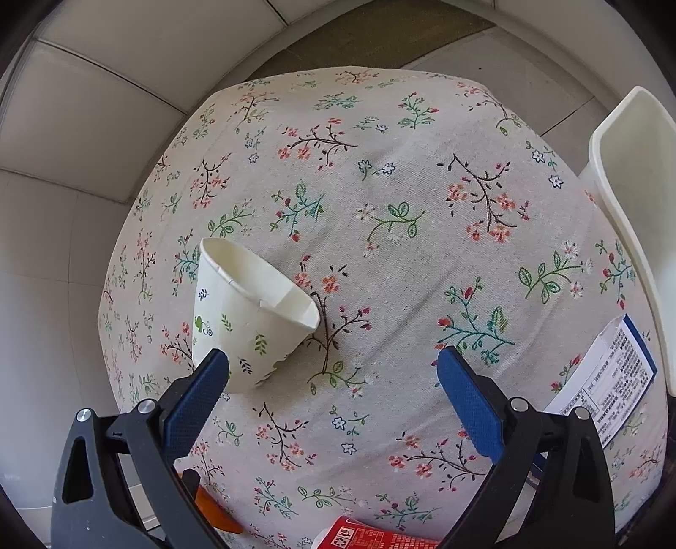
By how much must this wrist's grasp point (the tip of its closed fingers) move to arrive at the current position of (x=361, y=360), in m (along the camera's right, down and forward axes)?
(0.014, 0.007, 0.008)

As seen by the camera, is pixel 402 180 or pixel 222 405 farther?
pixel 222 405

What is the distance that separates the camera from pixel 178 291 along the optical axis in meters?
0.195

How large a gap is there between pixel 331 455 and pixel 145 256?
0.830 ft

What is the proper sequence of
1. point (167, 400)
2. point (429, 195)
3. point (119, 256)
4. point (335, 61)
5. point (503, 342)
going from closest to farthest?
point (167, 400)
point (503, 342)
point (429, 195)
point (119, 256)
point (335, 61)

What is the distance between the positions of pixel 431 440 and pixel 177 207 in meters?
0.270

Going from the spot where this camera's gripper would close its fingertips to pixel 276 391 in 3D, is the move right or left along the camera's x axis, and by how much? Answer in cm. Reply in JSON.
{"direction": "left", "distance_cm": 3.8}

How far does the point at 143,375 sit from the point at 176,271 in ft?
0.454

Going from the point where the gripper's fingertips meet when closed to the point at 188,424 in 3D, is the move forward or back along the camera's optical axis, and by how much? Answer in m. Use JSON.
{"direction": "back", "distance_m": 0.062}

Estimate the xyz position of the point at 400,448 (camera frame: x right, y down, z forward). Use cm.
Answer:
(3.8, 9.6, 12.2)

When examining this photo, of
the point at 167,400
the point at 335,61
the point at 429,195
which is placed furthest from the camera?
the point at 335,61

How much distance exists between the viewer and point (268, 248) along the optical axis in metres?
0.166

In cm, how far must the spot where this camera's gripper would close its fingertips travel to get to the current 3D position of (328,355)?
1.8

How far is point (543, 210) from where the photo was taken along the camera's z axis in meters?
0.102

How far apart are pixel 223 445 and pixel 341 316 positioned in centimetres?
15.8

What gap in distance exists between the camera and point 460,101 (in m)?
0.135

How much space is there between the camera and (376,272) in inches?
5.42

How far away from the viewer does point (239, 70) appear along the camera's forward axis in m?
0.543

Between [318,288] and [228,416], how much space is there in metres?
0.129

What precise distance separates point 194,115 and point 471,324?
1.092ft

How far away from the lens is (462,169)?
12.2 centimetres

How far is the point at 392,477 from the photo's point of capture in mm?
121

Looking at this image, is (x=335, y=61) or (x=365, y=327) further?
(x=335, y=61)

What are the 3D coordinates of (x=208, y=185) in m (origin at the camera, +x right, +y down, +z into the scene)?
(-0.106, -0.081, 0.195)

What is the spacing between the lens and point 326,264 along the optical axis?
150 millimetres

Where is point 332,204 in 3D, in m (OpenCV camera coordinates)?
(0.000, -0.045, 0.150)

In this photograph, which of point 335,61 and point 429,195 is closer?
point 429,195
